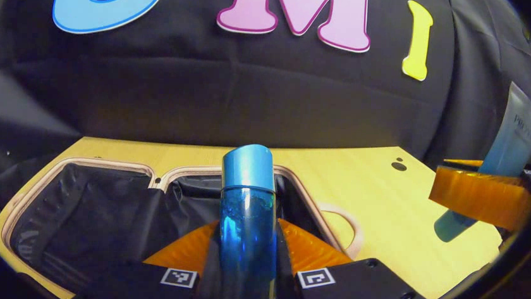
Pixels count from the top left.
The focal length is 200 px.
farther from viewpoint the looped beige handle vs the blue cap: The looped beige handle
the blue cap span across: 34 mm
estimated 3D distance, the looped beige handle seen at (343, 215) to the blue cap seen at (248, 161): 320 mm
